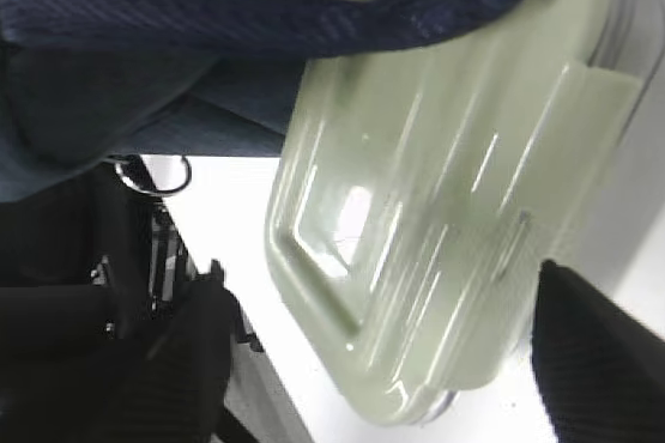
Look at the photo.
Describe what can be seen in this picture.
A glossy, pale green container or lid with rounded corners and raised ridges sits on a white surface. Dark blue fabric hangs across the top left, with black equipment and a metal ring below it. Dark gripper parts reach in from the lower left and the right edge.
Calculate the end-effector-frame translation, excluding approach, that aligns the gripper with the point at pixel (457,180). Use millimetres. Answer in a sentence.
Translate 19 mm to the right and 14 mm up.
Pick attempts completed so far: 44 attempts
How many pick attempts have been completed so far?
44 pick attempts have been completed so far.
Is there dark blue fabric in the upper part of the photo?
Yes, dark blue fabric covers much of the upper left.
